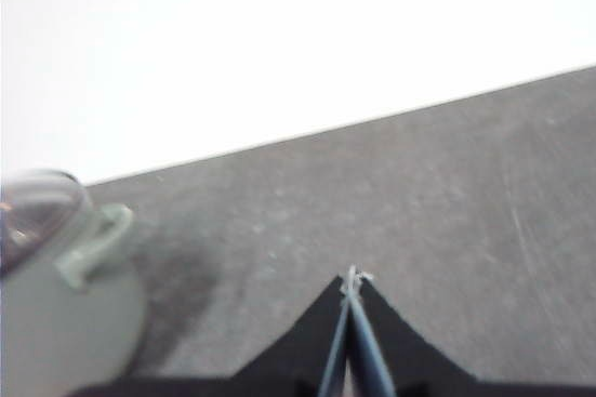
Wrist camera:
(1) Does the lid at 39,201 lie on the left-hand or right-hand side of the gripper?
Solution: Pretty sure it's left.
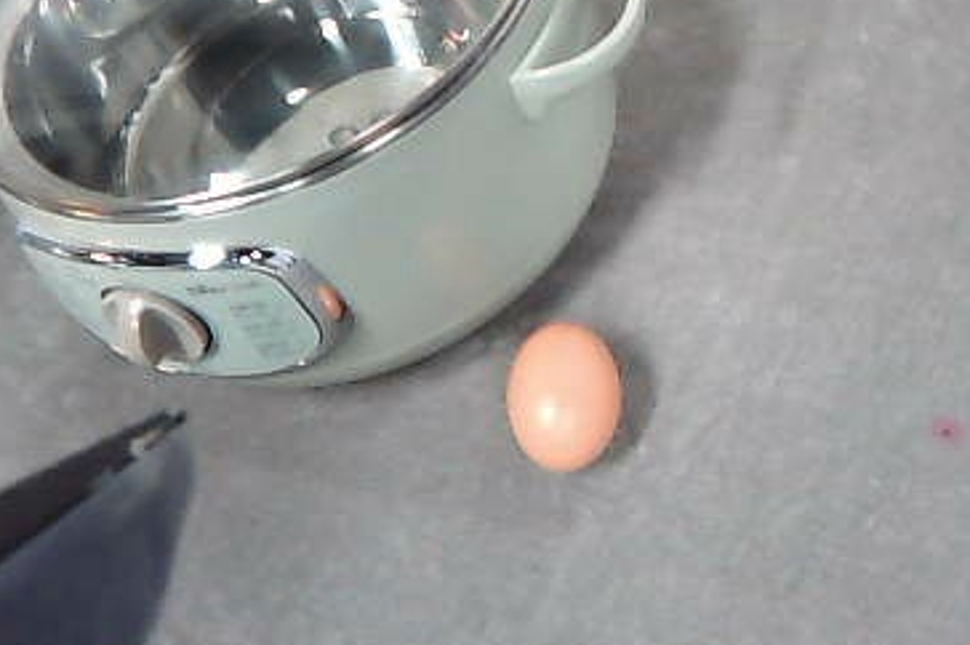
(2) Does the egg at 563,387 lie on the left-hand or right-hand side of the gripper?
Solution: Pretty sure it's left.
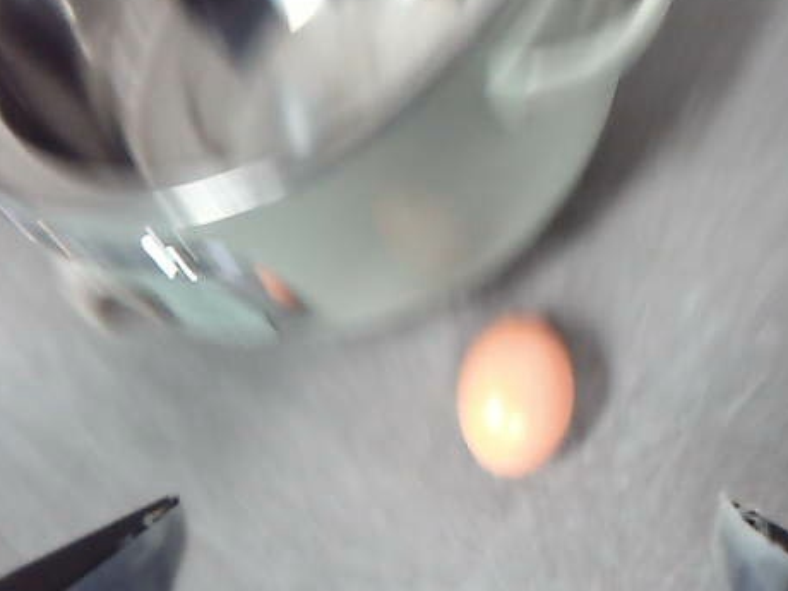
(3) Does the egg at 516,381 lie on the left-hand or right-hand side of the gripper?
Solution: Pretty sure it's right.
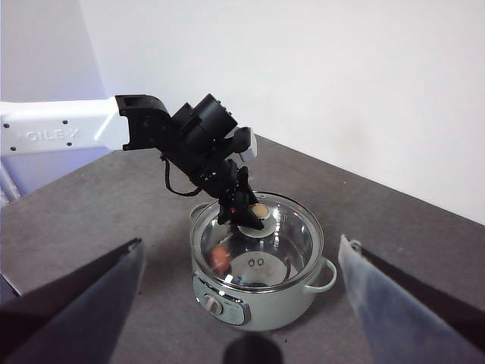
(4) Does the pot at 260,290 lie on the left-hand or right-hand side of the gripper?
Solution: Pretty sure it's right.
